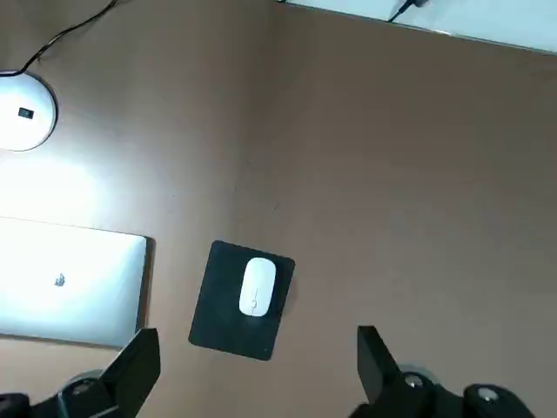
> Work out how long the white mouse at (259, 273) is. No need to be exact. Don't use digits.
eleven centimetres
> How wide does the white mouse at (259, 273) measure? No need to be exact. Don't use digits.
six centimetres
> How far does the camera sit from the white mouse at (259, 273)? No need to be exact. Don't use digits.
sixty-three centimetres
